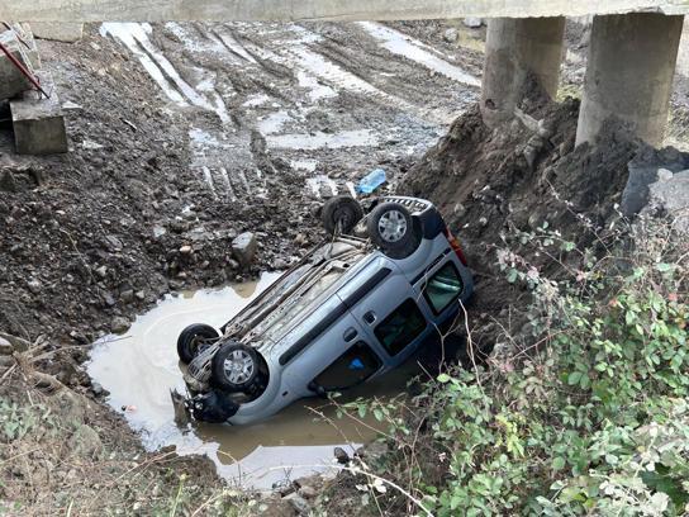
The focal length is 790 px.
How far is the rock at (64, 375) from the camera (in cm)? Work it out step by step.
Edge pixels: (66, 363), (66, 385)
Real span: about 26.7 cm
Span in pixels = 385 - 363 = 22 px
Distance from the camera = focal length * real span / span in pixels = 790 * 26.7 / 22 = 958.8 cm
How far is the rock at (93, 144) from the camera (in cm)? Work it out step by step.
Edge pixels: (80, 143), (103, 148)
Real span: about 42.4 cm
Span in pixels = sqrt((103 - 80)^2 + (148 - 143)^2) = 24 px
Distance from the camera = focal length * real span / span in pixels = 790 * 42.4 / 24 = 1395.7 cm
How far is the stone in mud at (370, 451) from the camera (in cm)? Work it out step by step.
Edge pixels: (361, 459), (385, 442)
Real span: about 31.2 cm
Span in pixels = sqrt((385 - 361)^2 + (459 - 442)^2) = 29 px
Distance from the camera = focal length * real span / span in pixels = 790 * 31.2 / 29 = 849.9 cm
